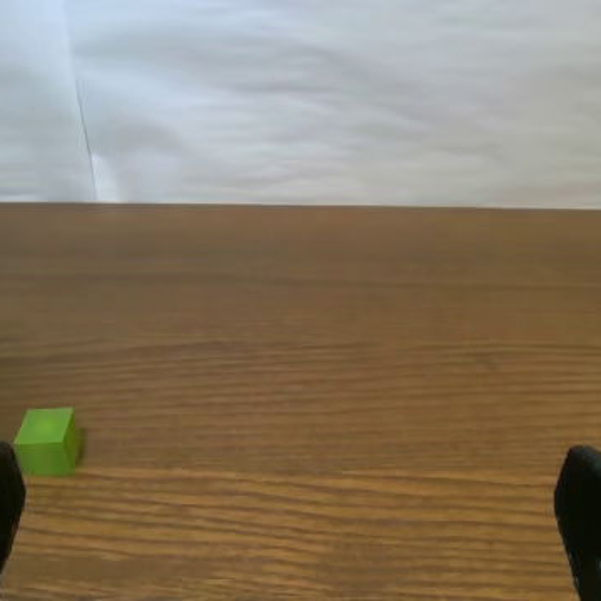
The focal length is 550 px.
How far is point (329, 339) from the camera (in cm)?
41.7
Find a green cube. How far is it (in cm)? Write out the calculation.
Location: (49, 441)
Edges: (14, 441), (80, 441)
Span in the image = 80 - 14 = 66 px
Actual span ≈ 3.5 cm
Depth = focal length * actual span / span in the image = 550 * 3.5 / 66 = 29.2 cm
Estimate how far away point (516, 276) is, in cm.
49.9
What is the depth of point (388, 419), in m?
0.346
